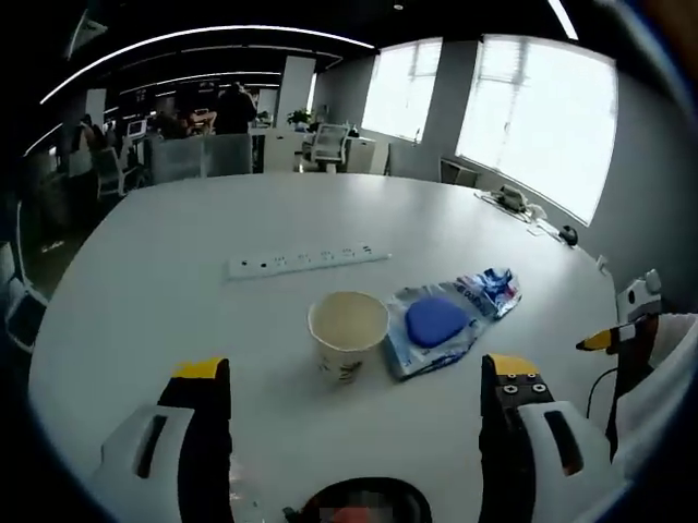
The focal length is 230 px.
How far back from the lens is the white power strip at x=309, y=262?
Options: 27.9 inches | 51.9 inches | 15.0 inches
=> 15.0 inches
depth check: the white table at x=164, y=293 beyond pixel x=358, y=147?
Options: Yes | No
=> No
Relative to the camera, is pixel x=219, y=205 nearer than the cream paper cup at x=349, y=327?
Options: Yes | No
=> No
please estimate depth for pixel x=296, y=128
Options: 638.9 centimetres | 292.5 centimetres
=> 292.5 centimetres
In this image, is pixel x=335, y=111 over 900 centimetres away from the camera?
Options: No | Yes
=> No
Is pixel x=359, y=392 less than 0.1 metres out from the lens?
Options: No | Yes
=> No
